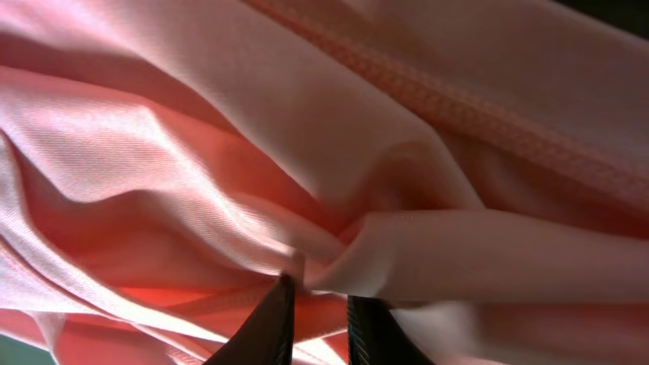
Figure out the distance from the fingertips to the fabric near (383, 148).
A) 1.1 in B) 2.0 in C) 3.7 in D) 0.6 in
B) 2.0 in
